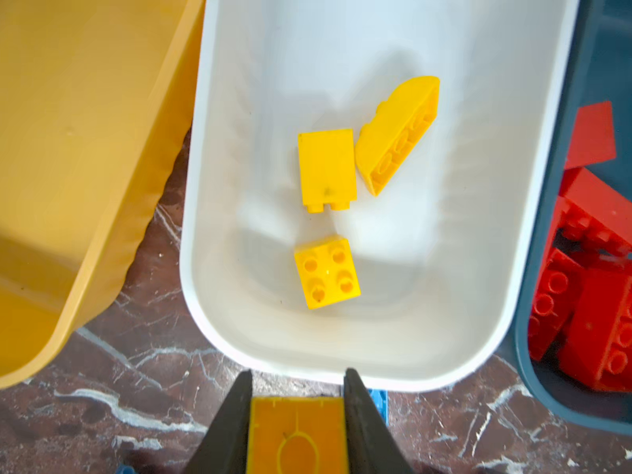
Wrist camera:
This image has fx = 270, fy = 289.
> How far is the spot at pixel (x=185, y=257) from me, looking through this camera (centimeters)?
roughly 11.9 cm
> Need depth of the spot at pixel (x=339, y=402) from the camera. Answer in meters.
roughly 0.088 m
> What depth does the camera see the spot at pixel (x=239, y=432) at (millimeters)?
roughly 69 mm
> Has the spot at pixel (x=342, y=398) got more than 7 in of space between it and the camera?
no
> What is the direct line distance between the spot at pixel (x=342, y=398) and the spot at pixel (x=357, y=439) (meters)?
roughly 0.020 m
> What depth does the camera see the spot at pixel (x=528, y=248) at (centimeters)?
roughly 13.8 cm
